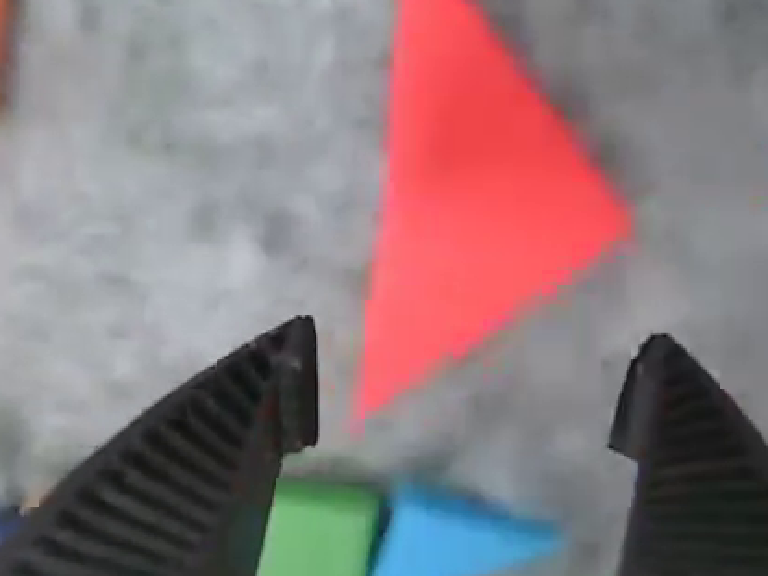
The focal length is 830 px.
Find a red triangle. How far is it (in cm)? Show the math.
Pixel: (487, 191)
Opposite edges: (387, 172), (621, 196)
Span in pixels = √((621 - 387)² + (196 - 172)²) = 235 px
True span ≈ 4.5 cm
Distance from the camera = focal length × true span / span in pixels = 830 × 4.5 / 235 = 15.9 cm
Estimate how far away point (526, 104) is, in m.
0.15
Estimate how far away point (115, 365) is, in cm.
17.7
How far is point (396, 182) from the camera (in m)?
0.16
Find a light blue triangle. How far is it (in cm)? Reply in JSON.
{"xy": [448, 541], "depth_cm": 17.8}
